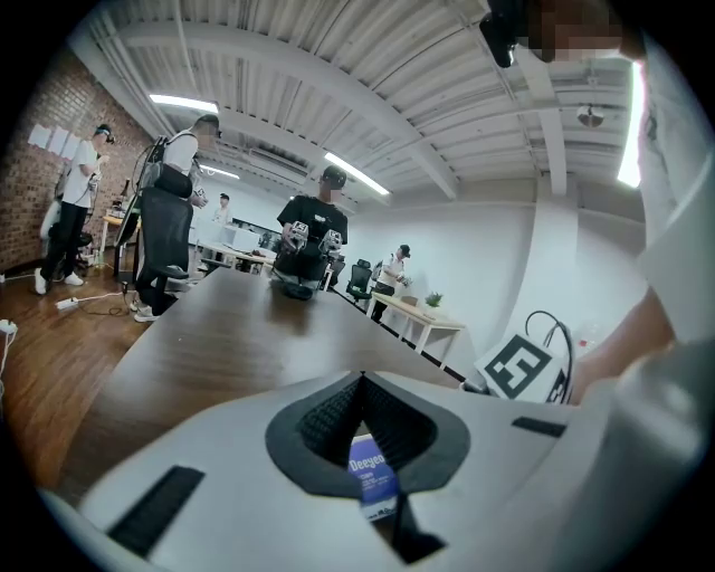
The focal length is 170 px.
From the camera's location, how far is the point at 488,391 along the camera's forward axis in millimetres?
125

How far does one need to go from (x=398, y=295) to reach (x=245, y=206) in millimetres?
5221

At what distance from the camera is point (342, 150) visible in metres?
2.584

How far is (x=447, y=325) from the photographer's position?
168.7 cm

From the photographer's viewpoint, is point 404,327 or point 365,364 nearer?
point 365,364

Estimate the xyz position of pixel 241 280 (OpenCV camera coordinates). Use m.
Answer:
(-0.568, -0.028, 0.716)

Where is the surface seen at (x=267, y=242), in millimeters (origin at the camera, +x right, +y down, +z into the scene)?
(-3039, -1448, 5060)

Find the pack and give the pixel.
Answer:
(370, 470)

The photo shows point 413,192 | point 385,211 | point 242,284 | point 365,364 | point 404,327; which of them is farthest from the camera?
point 385,211

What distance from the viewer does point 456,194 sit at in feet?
7.779

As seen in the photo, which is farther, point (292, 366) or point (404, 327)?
point (404, 327)

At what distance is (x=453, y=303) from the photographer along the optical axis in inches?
89.54

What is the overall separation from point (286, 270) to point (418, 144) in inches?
87.85

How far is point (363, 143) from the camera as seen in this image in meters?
2.275

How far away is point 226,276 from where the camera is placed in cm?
67.6

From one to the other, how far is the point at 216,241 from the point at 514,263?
3.667 meters

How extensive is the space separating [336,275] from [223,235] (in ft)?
9.455

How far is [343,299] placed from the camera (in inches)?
44.41
